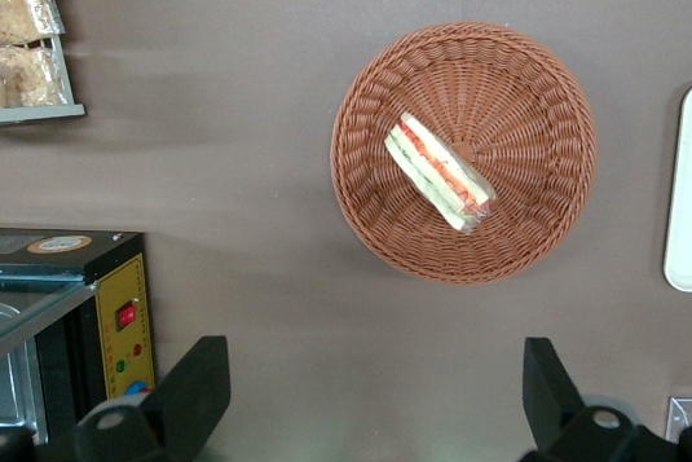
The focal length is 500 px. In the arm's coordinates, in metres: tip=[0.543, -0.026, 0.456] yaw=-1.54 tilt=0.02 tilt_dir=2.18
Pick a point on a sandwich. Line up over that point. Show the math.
Sandwich: at (440, 175)
Spot straight below the gripper: (410, 169)
Error right in the picture: about 0.031 m
Error up in the picture: about -0.003 m
Picture right, in the arm's axes = (cos(yaw), sin(yaw)) = (cos(-1.54), sin(-1.54)) = (0.031, -1.000)
Picture up, in the arm's axes = (-sin(yaw), cos(yaw)) = (1.000, 0.031)
Move = error right * picture right + error up * picture up = 0.031 * (0.031, -1.000) + (-0.003) * (1.000, 0.031) = (-0.002, -0.031) m
New position = tip + move = (0.543, -0.026) + (-0.002, -0.031) = (0.541, -0.057) m
Length of the move = sqrt((-0.002)^2 + (-0.031)^2) = 0.031 m
Lined up to begin with (within 0.02 m)? 0.031 >= 0.02, so no
